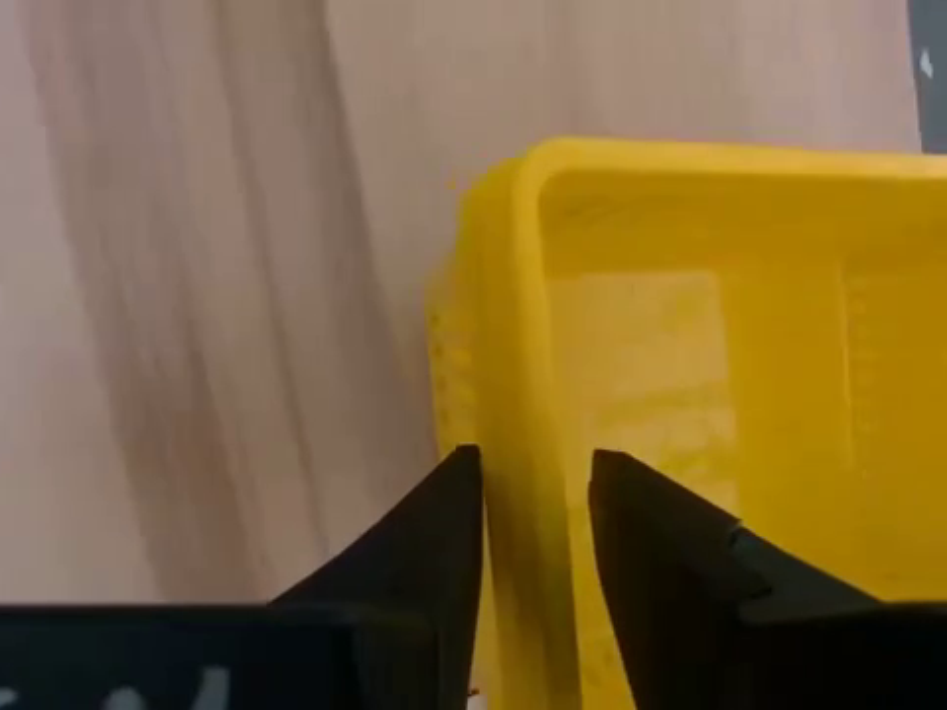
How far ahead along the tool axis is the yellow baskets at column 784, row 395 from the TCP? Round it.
Approximately 10 centimetres.
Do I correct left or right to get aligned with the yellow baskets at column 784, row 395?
Right.
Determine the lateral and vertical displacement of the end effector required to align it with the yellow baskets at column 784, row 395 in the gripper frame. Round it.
Right: 9 centimetres, down: 3 centimetres.
